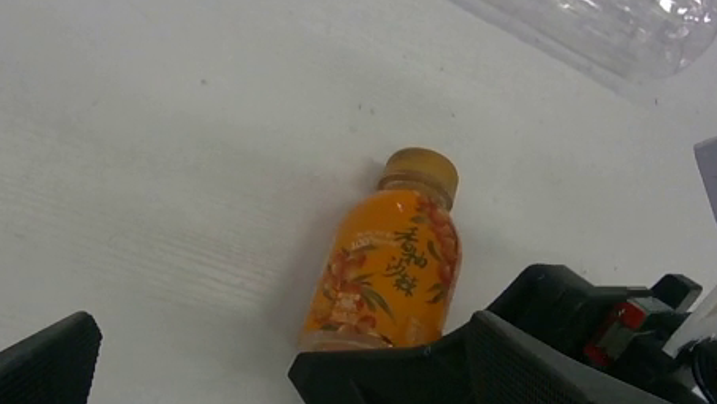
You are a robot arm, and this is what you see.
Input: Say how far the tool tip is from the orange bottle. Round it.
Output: Roughly 5 in.
